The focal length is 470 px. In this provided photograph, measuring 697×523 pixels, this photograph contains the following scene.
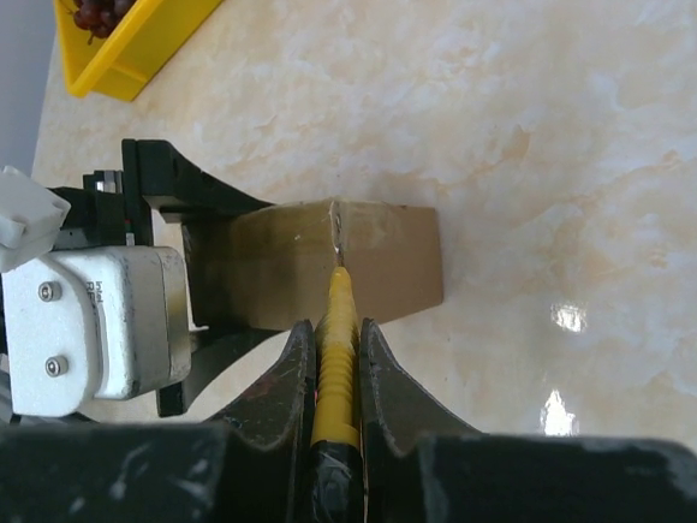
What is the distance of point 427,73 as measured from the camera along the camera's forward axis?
0.32 meters

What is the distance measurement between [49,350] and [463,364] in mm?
218

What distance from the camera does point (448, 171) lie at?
0.30 meters

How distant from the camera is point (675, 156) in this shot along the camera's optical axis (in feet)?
0.76

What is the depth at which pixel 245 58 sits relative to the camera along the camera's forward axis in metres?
0.43

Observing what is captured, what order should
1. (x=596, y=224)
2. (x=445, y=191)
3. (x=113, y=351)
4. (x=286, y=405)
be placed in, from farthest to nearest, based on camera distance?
(x=445, y=191) → (x=596, y=224) → (x=113, y=351) → (x=286, y=405)

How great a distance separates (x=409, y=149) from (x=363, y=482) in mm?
268

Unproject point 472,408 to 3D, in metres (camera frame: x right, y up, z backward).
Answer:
(0.073, -0.086, -0.274)

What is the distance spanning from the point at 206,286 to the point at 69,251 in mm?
130

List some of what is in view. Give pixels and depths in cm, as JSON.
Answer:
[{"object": "yellow utility cutter", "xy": [338, 337], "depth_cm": 12.6}]

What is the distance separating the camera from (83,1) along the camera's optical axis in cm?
47.9

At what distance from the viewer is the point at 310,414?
0.10 m

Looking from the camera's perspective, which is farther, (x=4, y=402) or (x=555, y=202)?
(x=4, y=402)

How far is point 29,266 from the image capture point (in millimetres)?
125

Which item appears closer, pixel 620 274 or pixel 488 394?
pixel 620 274

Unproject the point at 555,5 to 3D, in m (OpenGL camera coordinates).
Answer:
(0.122, 0.151, -0.275)

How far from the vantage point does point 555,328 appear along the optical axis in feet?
0.83

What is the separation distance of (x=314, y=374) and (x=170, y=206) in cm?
13.3
